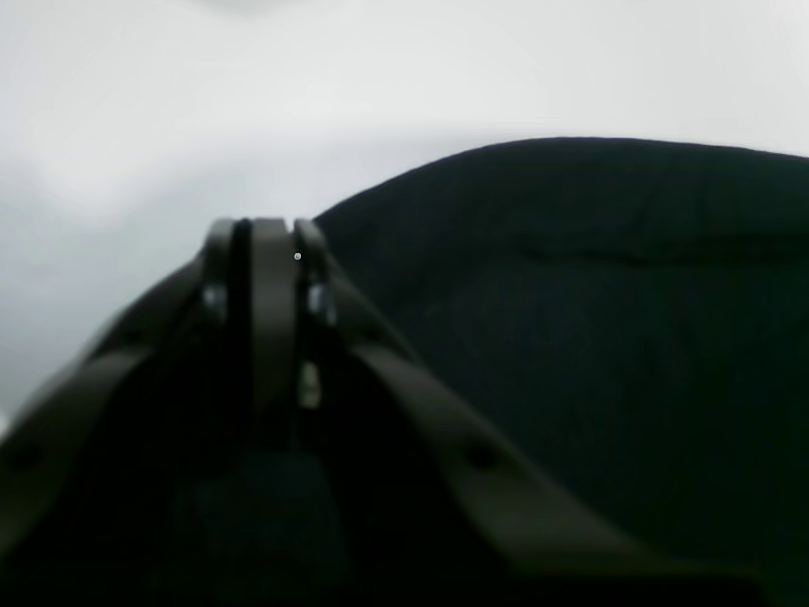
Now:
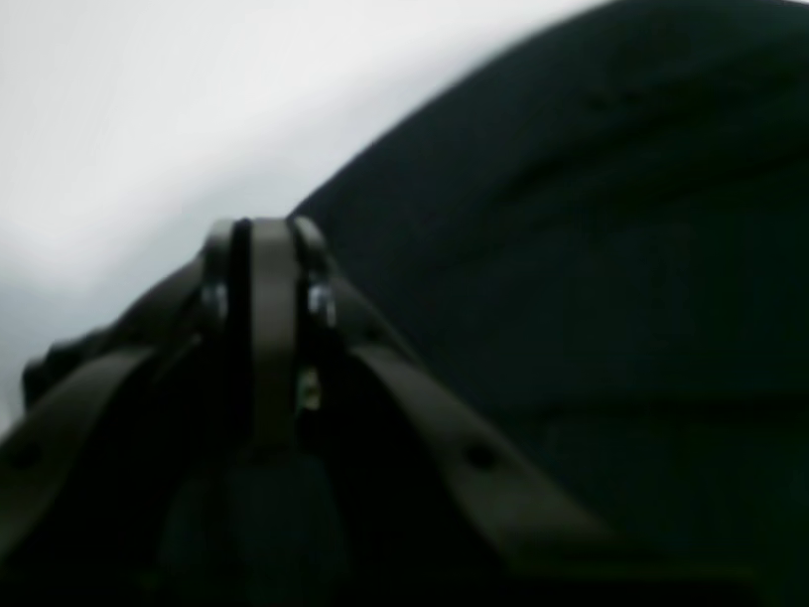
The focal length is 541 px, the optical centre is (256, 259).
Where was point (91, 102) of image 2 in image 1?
hidden
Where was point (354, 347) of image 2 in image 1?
on the gripper
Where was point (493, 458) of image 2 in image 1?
on the gripper
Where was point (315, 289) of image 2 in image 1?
on the gripper
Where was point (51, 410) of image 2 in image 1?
on the gripper
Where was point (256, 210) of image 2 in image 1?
hidden
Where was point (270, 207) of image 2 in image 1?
hidden
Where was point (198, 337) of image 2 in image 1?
on the gripper
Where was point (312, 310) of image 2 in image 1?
on the gripper
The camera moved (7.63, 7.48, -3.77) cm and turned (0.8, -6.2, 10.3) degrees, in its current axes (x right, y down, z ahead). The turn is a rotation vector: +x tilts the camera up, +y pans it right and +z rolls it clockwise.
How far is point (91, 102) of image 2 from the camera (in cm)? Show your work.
Match in image 1: hidden, so can't triangulate
Estimated depth ~ 22.4 cm
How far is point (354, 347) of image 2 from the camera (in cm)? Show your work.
Match in image 1: it moves with the camera, so can't triangulate
Estimated depth ~ 8.2 cm
